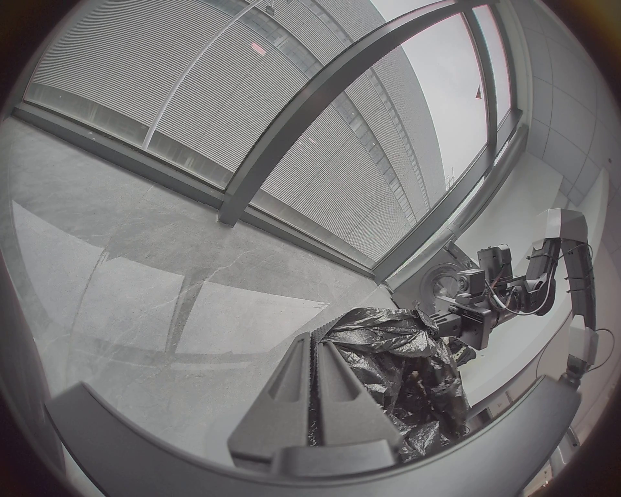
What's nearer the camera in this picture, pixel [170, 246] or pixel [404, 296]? That's pixel [170, 246].
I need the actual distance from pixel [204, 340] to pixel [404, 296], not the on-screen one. Estimated: 1647 millimetres.
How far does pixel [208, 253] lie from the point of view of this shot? 413 millimetres or so.
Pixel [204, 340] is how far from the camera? Its depth is about 249 millimetres.
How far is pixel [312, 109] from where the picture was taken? The depth is 438 millimetres.
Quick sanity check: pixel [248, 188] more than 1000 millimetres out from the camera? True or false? False
